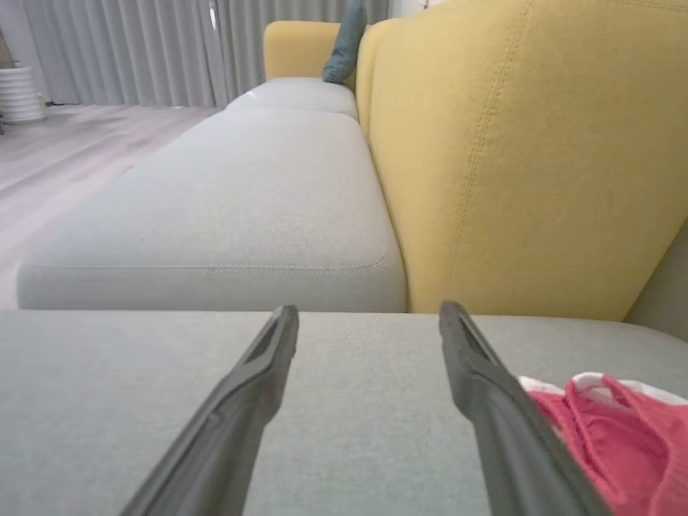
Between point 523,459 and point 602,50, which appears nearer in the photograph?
point 523,459

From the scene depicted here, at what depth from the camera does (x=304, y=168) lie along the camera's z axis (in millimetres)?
763

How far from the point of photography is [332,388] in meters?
0.26

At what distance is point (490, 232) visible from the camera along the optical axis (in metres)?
0.40

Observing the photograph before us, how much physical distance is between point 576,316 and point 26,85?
12.177ft

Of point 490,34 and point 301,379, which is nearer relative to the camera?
point 301,379

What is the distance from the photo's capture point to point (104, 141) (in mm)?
2342

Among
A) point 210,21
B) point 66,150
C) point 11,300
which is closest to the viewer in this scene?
point 11,300

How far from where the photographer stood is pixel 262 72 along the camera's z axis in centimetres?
337.6

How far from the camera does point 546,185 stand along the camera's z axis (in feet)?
1.20

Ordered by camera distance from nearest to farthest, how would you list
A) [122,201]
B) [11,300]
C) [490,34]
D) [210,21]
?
[490,34] → [122,201] → [11,300] → [210,21]

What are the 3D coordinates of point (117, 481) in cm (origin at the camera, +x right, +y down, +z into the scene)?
(-13.0, 12.7, 19.5)

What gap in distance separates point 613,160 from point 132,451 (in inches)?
18.99

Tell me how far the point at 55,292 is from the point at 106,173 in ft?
5.33

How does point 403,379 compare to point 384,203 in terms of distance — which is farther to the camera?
point 384,203

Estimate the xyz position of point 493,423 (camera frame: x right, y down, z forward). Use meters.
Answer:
(0.030, 0.034, 0.067)

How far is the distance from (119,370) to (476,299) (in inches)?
15.31

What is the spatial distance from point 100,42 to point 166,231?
372.1 centimetres

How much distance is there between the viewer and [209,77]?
3384 millimetres

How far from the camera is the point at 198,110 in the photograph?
3.34 meters

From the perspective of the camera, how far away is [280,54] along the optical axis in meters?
2.46

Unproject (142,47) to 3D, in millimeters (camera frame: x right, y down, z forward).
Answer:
(-1745, -1821, 3240)

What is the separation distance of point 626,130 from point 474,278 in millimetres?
214
